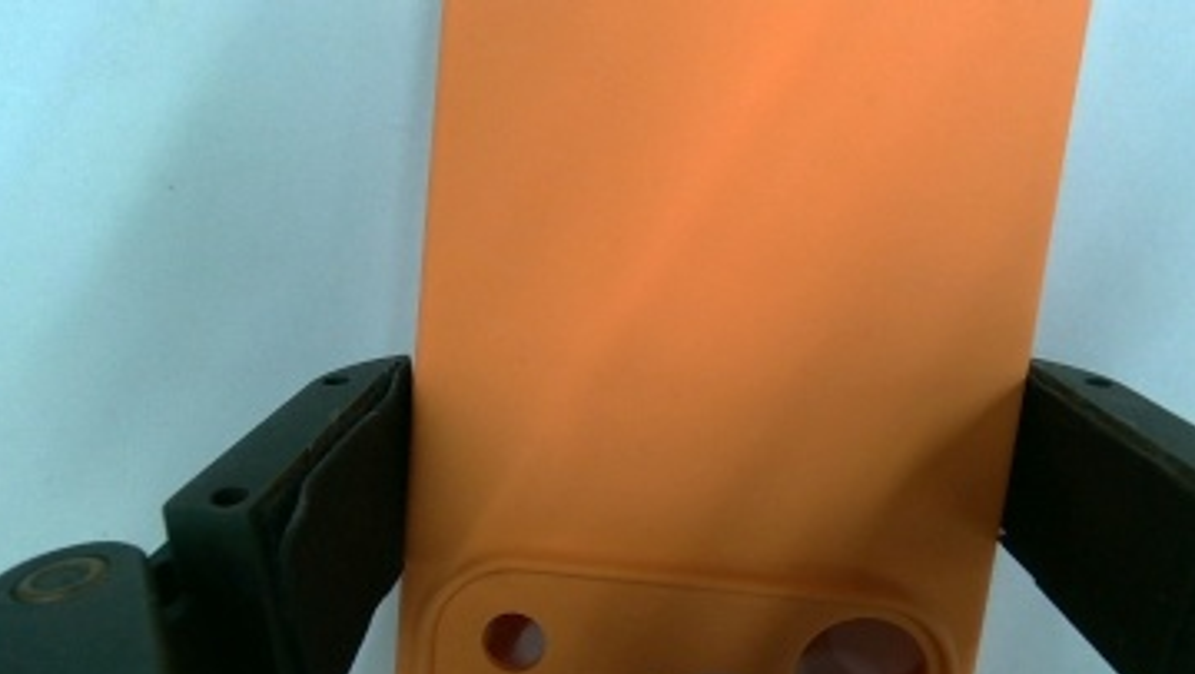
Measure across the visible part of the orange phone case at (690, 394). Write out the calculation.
True size ≈ 6.8 cm
Opposite edges: (416, 376), (1012, 416)
Size in the image = √((1012 − 416)² + (416 − 376)²) = 597 px
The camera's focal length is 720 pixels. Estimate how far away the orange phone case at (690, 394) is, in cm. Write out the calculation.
Distance from the camera = focal length × true size ÷ size in the image = 720 × 6.8 ÷ 597 = 8.2 cm
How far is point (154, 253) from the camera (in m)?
0.095
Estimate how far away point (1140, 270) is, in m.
0.098
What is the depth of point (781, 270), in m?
0.079
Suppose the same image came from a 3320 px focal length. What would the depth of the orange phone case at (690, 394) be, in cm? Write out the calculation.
Distance from the camera = focal length × true size ÷ size in the image = 3320 × 6.8 ÷ 597 = 37.8 cm
